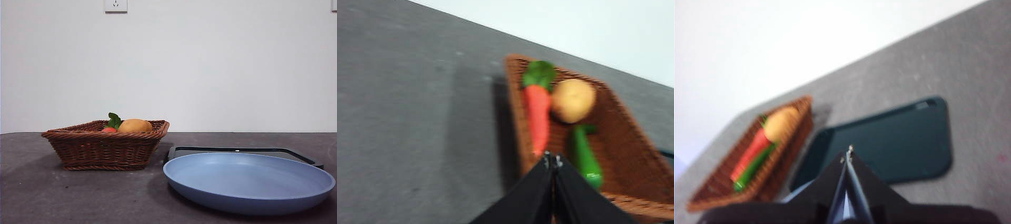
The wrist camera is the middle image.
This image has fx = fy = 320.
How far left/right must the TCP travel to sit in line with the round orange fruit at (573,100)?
Right: 2.8cm
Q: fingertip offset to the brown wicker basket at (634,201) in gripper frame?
Right: 7.7cm / down: 12.8cm / forward: 14.1cm
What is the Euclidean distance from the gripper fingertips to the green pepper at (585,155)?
25.3cm
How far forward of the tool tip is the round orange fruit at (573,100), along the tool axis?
31.4cm
